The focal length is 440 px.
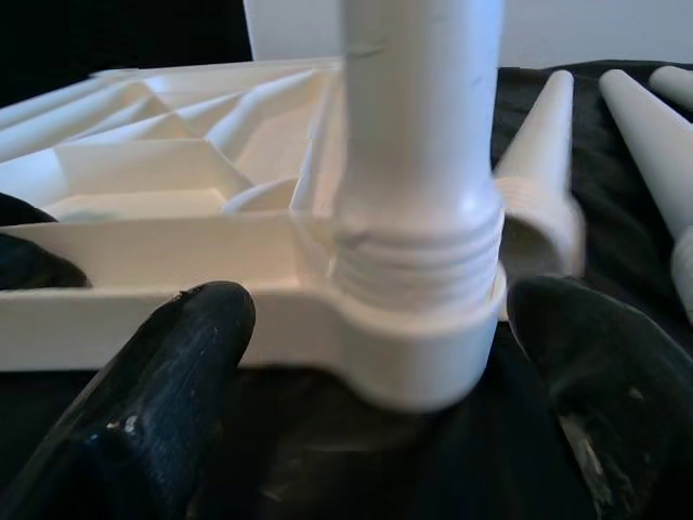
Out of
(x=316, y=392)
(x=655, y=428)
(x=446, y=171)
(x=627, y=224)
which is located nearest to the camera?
(x=655, y=428)

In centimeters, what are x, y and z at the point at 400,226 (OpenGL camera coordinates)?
(1.1, 0.5, -8.8)

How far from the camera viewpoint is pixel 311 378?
0.12 m

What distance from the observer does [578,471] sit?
0.250 feet

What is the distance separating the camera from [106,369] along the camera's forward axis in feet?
0.21

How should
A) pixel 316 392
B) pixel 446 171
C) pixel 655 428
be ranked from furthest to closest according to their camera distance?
pixel 316 392
pixel 446 171
pixel 655 428

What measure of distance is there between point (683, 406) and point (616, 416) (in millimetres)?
10

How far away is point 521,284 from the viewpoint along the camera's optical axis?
0.09m

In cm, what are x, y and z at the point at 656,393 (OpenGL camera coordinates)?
(4.3, -2.0, -5.9)

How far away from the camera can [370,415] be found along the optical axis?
0.11 meters

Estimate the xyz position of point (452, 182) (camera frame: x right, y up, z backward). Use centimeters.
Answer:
(2.1, 1.3, -8.6)

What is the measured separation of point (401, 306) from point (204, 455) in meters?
0.05

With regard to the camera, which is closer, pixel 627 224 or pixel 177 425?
pixel 177 425

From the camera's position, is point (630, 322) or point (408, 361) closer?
point (630, 322)

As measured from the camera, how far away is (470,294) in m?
0.10

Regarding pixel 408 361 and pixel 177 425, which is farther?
pixel 408 361

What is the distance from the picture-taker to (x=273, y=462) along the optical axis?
105 millimetres

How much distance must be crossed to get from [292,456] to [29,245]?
0.11 meters

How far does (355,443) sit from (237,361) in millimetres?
40

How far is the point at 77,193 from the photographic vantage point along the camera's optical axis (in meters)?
0.23

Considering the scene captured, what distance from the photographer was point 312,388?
12.0cm

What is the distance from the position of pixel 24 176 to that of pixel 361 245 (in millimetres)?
205
